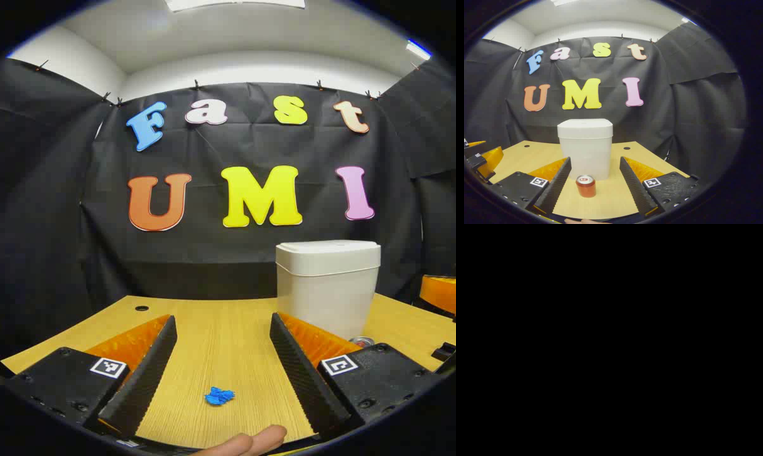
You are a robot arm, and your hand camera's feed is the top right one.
### I'm trying to tell which is farther from the camera, the orange pop can at column 585, row 186 or the bin at column 585, row 146. Reply in plain English.
Given the orange pop can at column 585, row 186 and the bin at column 585, row 146, the farther one from the lens is the bin.

### For this image, determine the depth of the point at column 609, row 107. Round it. Reply in plain English.
Measured from the camera, the point at column 609, row 107 is 86 centimetres away.

### camera to the point at column 561, row 119 distance pls
Round it. Reply in plain English.
The point at column 561, row 119 sits 79 centimetres from the camera.

### Pick the nearer of the point at column 657, row 113 and the point at column 560, row 120. Reply in plain English.
Of the point at column 560, row 120 and the point at column 657, row 113, the one nearer the lens is the point at column 560, row 120.

### Estimate the camera's range to the point at column 626, row 136. Round it. Reply in plain English.
The distance between the camera and the point at column 626, row 136 comes out to 90 centimetres.

### How far is it from the orange pop can at column 585, row 186 over to the bin at column 585, row 146? Round it. Reply in plain English.
The direct distance between the orange pop can at column 585, row 186 and the bin at column 585, row 146 works out to 16 centimetres.

### Please tell me the depth of the point at column 626, row 130 as seen from the camera. Round it. Reply in plain English.
The depth of the point at column 626, row 130 is 89 centimetres.

### Straight-line distance, the point at column 560, row 120 to the point at column 561, row 119? Round it. Reply in plain English.
Measured in 3D, the distance from the point at column 560, row 120 to the point at column 561, row 119 is 2 centimetres.

